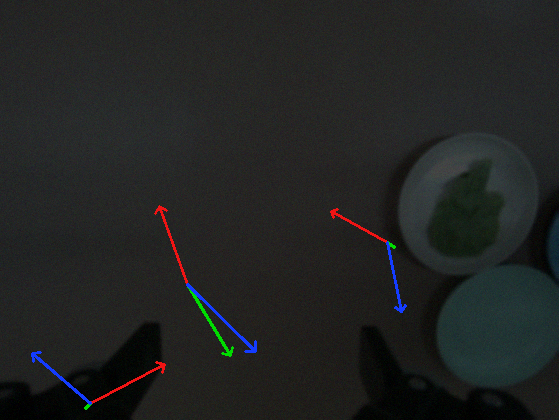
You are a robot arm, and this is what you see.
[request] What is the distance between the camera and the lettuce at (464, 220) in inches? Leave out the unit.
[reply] 18.9
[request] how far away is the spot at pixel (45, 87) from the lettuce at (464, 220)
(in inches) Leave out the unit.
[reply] 23.6
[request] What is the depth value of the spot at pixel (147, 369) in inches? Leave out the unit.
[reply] 5.3
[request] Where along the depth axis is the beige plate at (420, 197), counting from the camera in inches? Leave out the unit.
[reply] 19.0
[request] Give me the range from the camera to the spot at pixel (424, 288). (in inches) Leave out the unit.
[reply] 20.4
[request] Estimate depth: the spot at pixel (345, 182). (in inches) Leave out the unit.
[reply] 19.0
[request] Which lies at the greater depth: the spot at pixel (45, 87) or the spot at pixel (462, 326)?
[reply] spot at pixel (462, 326)
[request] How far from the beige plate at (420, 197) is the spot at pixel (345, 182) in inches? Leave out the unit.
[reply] 4.3
